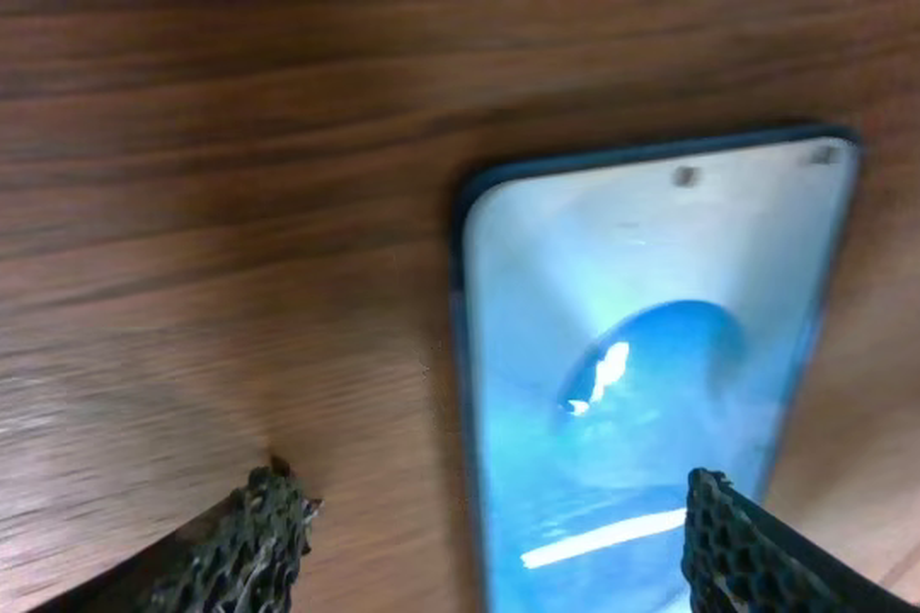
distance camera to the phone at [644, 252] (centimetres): 9.0
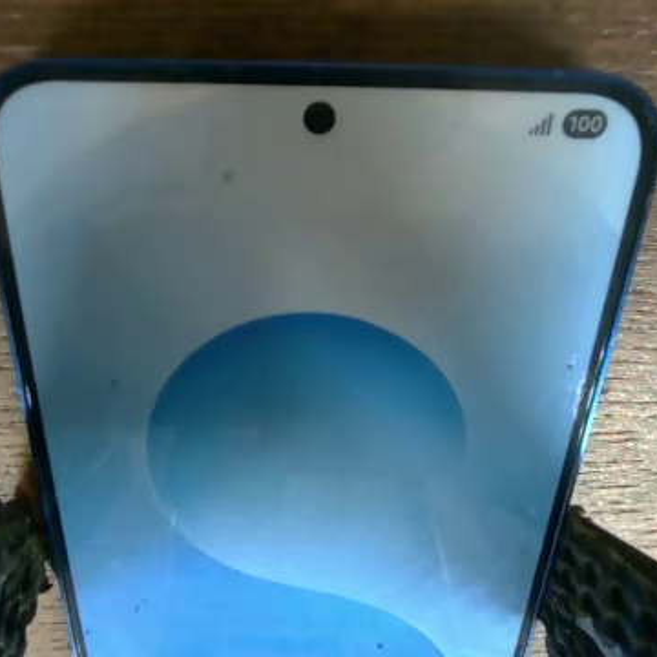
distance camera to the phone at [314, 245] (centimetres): 6.7
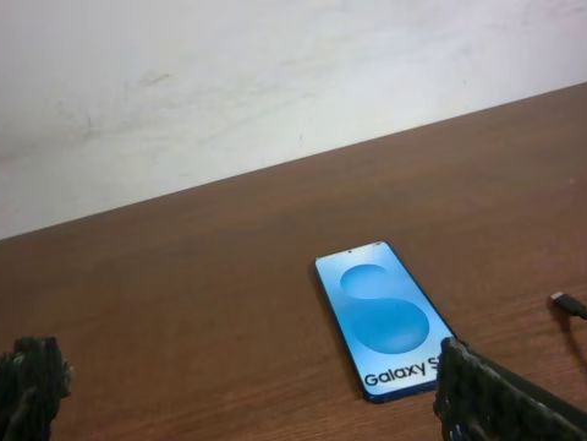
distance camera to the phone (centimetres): 29.9
